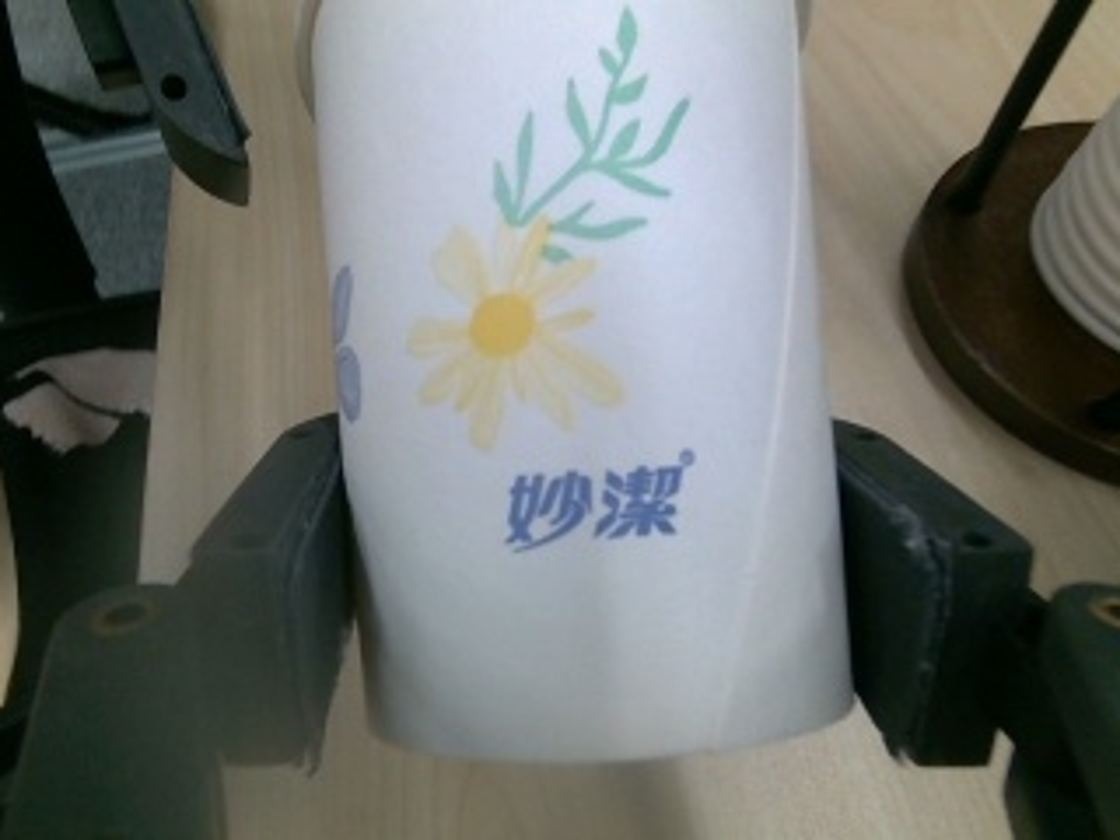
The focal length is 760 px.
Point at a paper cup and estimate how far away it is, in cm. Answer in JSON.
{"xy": [565, 169], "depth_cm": 5.9}
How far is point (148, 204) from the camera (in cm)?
118.9
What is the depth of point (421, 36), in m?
0.066
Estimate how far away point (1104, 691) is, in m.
0.053
